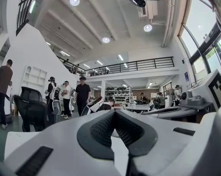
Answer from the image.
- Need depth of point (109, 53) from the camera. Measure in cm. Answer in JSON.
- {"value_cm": 537.5}
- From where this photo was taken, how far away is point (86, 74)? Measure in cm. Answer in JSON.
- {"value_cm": 654.9}
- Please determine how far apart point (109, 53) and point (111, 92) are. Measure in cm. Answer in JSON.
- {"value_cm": 340.7}
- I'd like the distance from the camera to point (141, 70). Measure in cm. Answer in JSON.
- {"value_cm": 380.3}
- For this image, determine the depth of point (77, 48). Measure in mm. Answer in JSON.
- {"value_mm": 5827}
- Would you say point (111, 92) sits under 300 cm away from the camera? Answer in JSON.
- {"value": false}
